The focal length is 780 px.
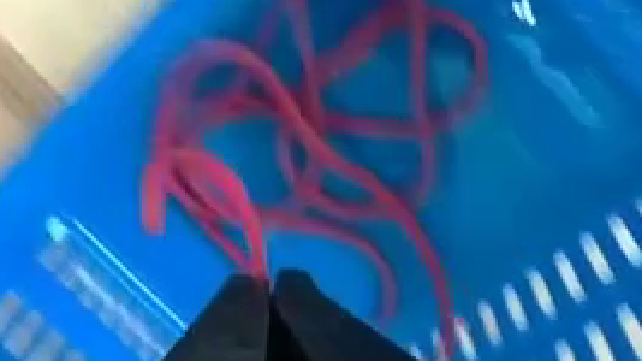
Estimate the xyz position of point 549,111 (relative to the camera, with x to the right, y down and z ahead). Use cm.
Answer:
(5.0, -1.5, 18.5)

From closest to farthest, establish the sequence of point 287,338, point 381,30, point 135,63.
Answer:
point 287,338
point 135,63
point 381,30

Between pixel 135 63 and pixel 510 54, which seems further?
pixel 510 54

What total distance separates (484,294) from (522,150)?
0.038 metres

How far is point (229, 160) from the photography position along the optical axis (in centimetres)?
19.6

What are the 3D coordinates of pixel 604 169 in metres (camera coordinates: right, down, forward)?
(0.063, -0.002, 0.189)

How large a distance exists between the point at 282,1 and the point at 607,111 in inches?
2.98

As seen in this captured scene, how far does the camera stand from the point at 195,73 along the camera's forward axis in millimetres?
183

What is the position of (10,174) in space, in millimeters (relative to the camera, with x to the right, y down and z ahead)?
(-58, -1, 139)

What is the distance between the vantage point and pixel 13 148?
0.667 ft

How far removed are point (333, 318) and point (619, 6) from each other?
0.251 feet

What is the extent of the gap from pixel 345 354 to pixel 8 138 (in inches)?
6.00

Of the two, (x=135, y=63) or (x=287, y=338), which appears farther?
(x=135, y=63)

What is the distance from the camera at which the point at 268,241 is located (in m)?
0.206

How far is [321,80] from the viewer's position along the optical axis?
0.186 metres

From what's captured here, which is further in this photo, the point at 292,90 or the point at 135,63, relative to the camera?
the point at 292,90

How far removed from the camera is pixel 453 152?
19.2 centimetres

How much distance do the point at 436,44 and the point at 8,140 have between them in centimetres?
11.4

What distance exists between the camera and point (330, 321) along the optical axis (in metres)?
0.090

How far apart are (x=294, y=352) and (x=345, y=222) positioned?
119 millimetres

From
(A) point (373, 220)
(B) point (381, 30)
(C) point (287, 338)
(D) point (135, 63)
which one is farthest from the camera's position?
(A) point (373, 220)

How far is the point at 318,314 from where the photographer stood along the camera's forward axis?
0.302 ft

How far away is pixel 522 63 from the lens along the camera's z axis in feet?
0.594
